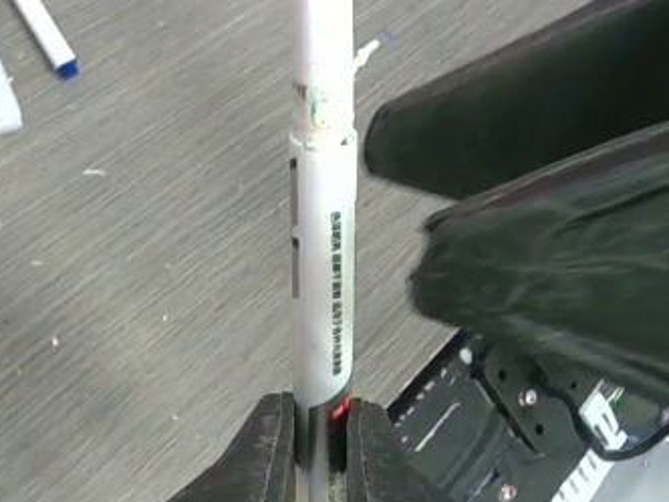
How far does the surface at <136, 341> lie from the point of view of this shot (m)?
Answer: That's 0.339 m.
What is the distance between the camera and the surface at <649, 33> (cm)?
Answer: Roughly 13.8 cm from the viewpoint.
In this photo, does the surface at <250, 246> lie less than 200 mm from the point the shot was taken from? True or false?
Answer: false
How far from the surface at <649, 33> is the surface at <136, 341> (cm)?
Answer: Roughly 25.7 cm.
